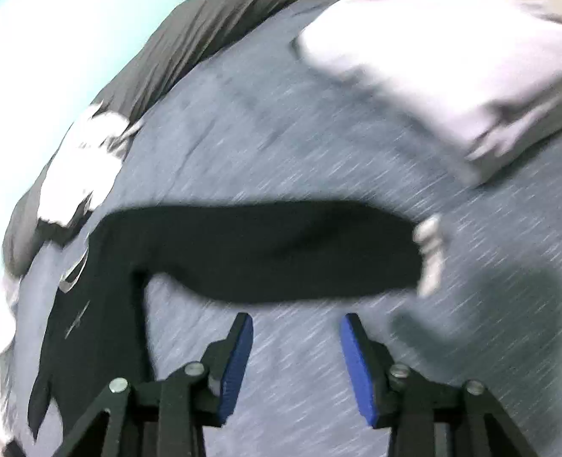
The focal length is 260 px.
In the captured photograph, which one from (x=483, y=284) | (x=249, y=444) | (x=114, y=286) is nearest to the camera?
(x=483, y=284)

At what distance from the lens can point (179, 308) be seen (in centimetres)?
27.6

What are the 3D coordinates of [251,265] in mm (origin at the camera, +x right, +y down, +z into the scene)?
(-27, 33, 234)

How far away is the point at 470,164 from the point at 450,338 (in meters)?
0.125

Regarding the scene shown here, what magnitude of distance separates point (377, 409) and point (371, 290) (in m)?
0.124

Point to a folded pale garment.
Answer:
[459, 60]

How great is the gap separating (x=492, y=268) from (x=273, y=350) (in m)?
0.178

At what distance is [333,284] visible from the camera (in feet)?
0.629

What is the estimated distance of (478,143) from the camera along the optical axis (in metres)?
0.133

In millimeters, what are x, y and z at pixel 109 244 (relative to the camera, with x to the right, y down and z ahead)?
(-309, 20, 399)

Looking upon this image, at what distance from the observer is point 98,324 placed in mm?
336

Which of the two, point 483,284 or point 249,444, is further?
point 249,444

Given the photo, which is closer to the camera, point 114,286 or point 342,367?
point 342,367

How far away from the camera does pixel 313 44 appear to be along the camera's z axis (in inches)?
11.90

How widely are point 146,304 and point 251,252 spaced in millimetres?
193

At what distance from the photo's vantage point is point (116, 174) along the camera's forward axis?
620 millimetres

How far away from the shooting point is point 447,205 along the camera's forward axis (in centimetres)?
17.6

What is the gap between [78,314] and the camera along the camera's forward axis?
39.3 cm
